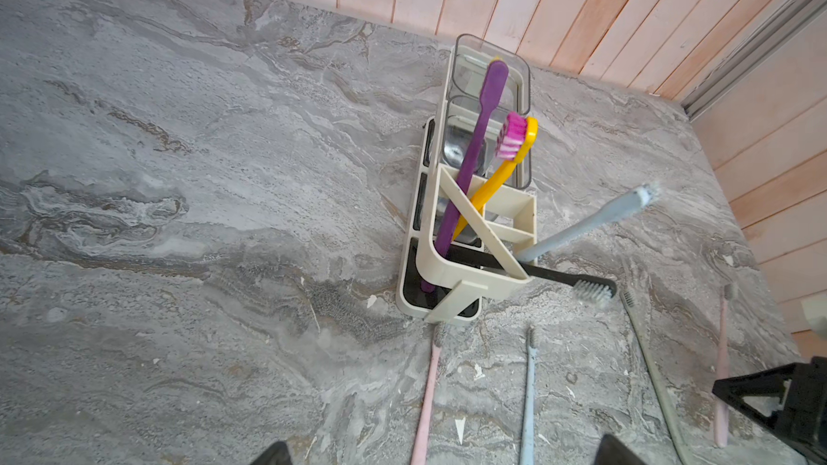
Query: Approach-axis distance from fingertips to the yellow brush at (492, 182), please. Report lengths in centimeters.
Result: 13.3cm
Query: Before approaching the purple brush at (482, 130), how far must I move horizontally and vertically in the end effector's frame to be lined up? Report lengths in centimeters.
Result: 2.5cm to the right / 7.2cm up
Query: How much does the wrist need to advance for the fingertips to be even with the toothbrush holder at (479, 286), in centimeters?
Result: 12.6cm
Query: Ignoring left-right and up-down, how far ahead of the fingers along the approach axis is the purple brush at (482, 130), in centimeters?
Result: 15.8cm
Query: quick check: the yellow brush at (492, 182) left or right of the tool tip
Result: right
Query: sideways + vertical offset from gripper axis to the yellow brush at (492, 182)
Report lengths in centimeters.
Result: 3.0cm to the right / 4.6cm up
